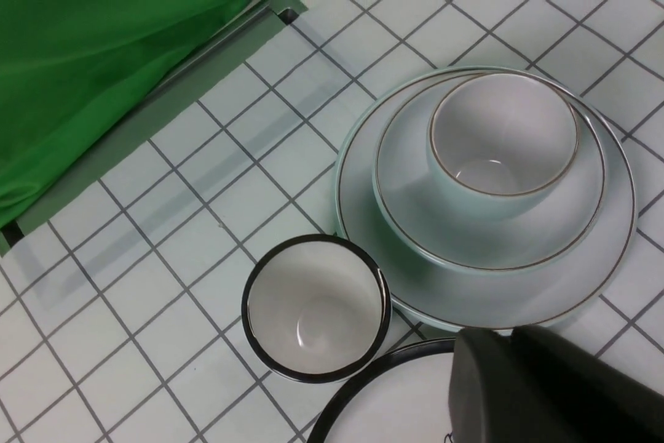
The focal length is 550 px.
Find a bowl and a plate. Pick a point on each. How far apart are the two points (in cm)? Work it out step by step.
Bowl: pixel (503, 127), depth ≈ 31.8 cm
Plate: pixel (457, 300), depth ≈ 33.2 cm
Offset across the image ≈ 10.3 cm
Depth offset = 33.2 − 31.8 = 1.4 cm
Distance = √(offset across the image² + depth offset²) = √(10.3² + 1.4²) = 10.4 cm
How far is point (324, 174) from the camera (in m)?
0.386
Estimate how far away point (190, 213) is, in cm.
39.3
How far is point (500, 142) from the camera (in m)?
0.333
